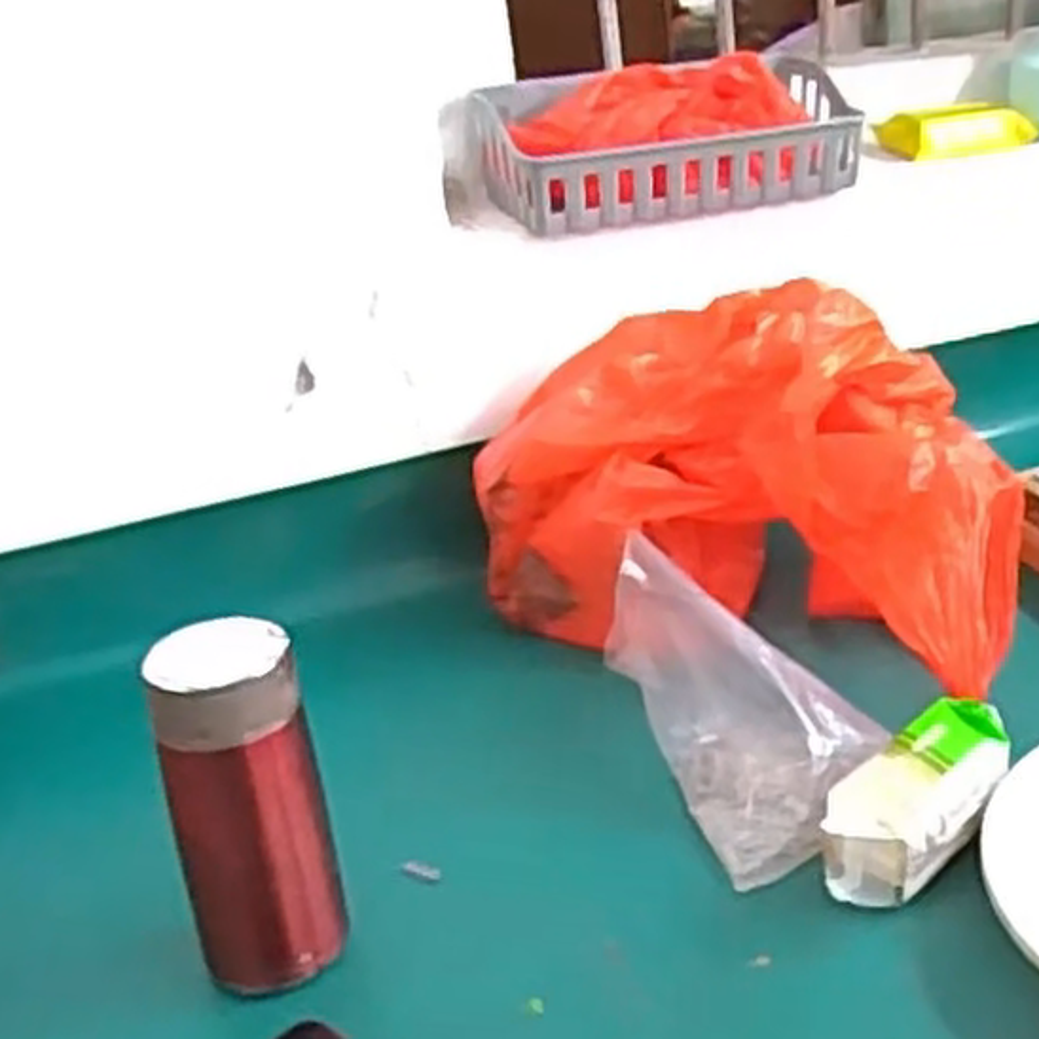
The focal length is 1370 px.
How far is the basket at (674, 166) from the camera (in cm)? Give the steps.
Endpoints: (478, 164), (862, 121)
True span ~ 27.4 cm
Apparent span = sqrt((862 - 478)**2 + (164 - 121)**2) = 386 px
Distance = focal length * true span / apparent span = 1370 * 27.4 / 386 = 97.2 cm
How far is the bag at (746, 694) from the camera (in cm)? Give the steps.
Endpoints: (627, 538), (886, 744)
True span ~ 17.8 cm
Apparent span = sqrt((886 - 627)**2 + (744 - 538)**2) = 331 px
Distance = focal length * true span / apparent span = 1370 * 17.8 / 331 = 73.7 cm
